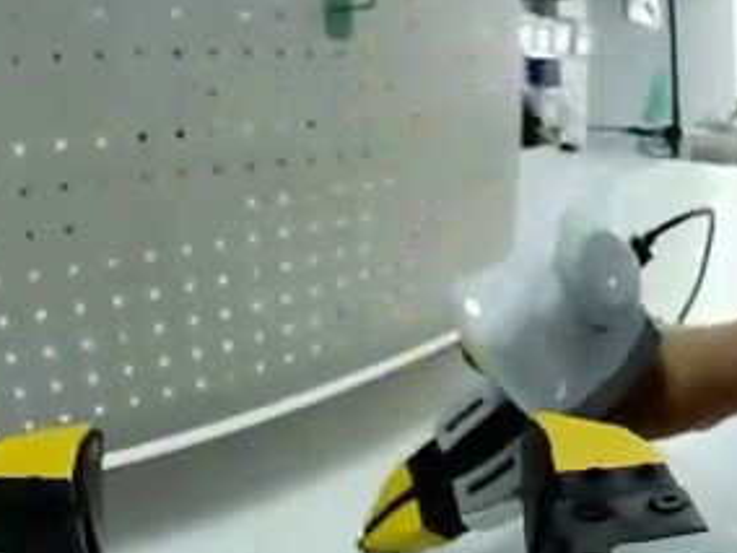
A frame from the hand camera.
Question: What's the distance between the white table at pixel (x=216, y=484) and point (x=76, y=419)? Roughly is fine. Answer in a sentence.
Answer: Between the white table at pixel (x=216, y=484) and point (x=76, y=419), the distance is 0.10 m.

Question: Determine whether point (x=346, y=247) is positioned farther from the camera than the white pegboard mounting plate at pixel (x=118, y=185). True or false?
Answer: True.

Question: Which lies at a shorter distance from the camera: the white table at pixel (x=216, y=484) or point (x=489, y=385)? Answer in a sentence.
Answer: The white table at pixel (x=216, y=484) and point (x=489, y=385) differ in depth, and the closer of them is point (x=489, y=385).

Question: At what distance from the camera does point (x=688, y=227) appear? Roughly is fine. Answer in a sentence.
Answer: The camera is separated from point (x=688, y=227) by 0.94 m.

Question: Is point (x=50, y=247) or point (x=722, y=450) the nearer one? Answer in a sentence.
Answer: Point (x=50, y=247) and point (x=722, y=450) differ in depth, and the closer of them is point (x=50, y=247).

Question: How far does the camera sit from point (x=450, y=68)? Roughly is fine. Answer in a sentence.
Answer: The picture puts point (x=450, y=68) at a depth of 0.47 m.

